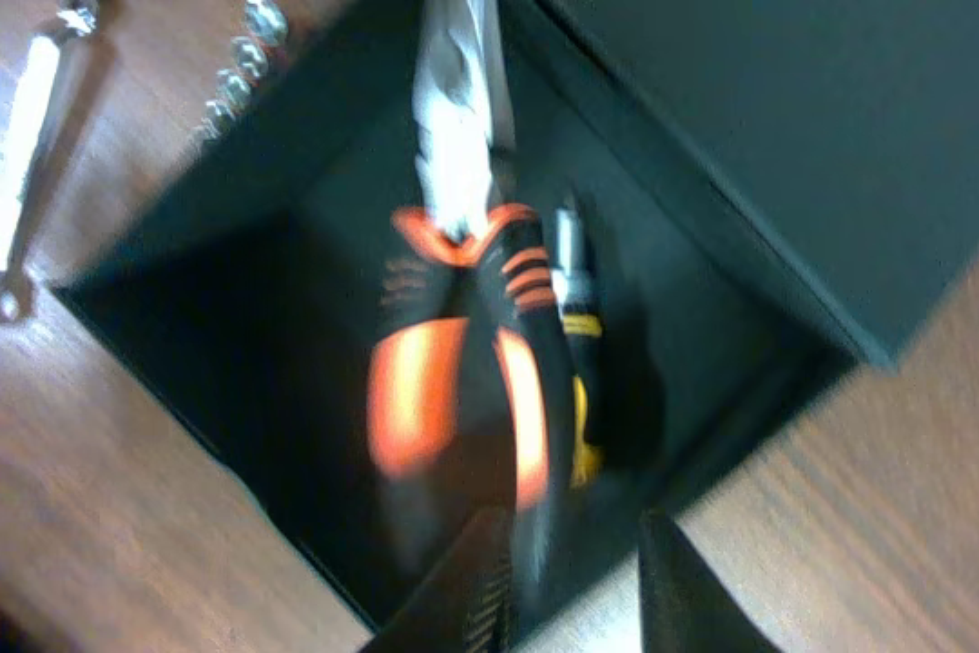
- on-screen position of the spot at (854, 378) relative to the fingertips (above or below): Above.
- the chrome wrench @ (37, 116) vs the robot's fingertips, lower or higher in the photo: Higher.
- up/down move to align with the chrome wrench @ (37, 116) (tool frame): 4.6 cm up.
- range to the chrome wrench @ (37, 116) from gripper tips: 33.6 cm.
